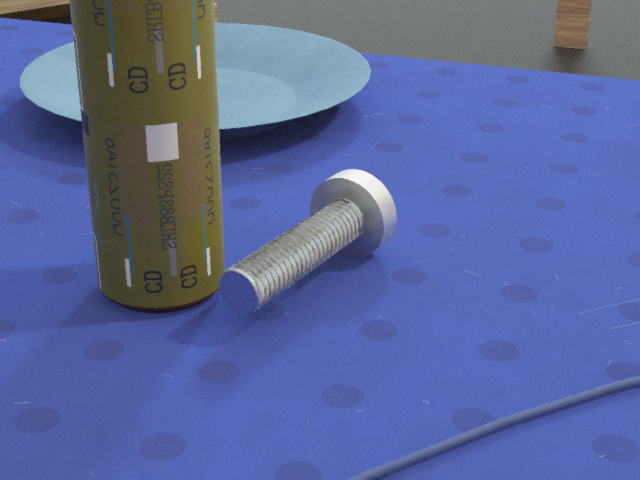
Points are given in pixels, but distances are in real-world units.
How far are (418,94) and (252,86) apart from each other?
4.11 inches

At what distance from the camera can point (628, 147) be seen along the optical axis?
611 mm

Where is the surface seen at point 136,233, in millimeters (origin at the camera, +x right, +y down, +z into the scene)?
(-71, -3, 426)

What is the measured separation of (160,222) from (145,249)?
1.3cm

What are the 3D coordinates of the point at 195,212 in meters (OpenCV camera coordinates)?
(-0.049, -0.011, 0.430)

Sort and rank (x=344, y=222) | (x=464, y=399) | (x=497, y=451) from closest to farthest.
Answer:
1. (x=497, y=451)
2. (x=464, y=399)
3. (x=344, y=222)

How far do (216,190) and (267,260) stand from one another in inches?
1.39

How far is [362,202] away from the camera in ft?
1.557

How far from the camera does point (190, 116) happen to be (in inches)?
16.23

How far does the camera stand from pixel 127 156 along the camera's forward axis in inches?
16.24

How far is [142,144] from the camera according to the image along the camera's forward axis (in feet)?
1.344

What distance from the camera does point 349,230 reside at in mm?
470

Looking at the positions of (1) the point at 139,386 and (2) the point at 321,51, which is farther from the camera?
(2) the point at 321,51

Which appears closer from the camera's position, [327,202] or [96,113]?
[96,113]

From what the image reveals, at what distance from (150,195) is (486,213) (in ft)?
0.606

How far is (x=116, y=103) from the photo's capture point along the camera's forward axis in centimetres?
40.4

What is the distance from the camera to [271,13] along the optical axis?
12.942 ft
